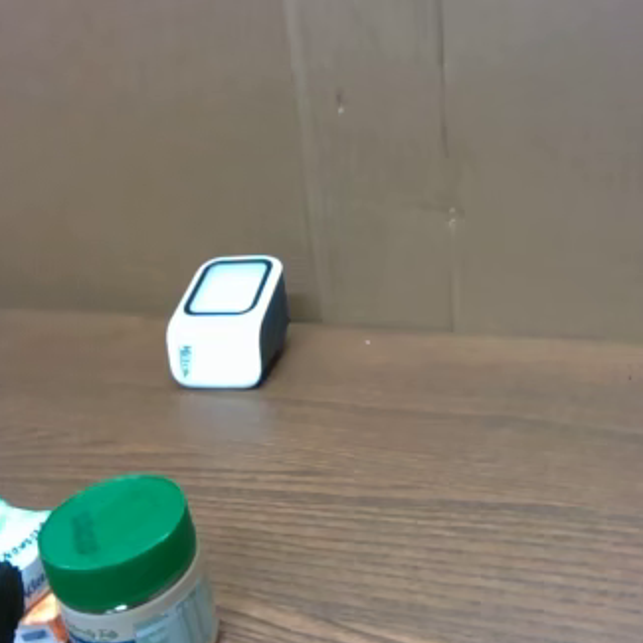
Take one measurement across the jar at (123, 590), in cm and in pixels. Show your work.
Physical span: about 6.0 cm
Edges: (63, 611), (203, 564)
Span in the image = sqrt((203 - 63)^2 + (611 - 564)^2) = 148 px
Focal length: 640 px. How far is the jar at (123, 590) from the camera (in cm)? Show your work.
Depth = focal length * physical span / span in the image = 640 * 6.0 / 148 = 25.9 cm
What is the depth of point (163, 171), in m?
0.713
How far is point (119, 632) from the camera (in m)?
0.267
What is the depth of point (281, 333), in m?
0.637
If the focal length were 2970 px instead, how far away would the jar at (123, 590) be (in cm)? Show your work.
Depth = focal length * physical span / span in the image = 2970 * 6.0 / 148 = 120.4 cm
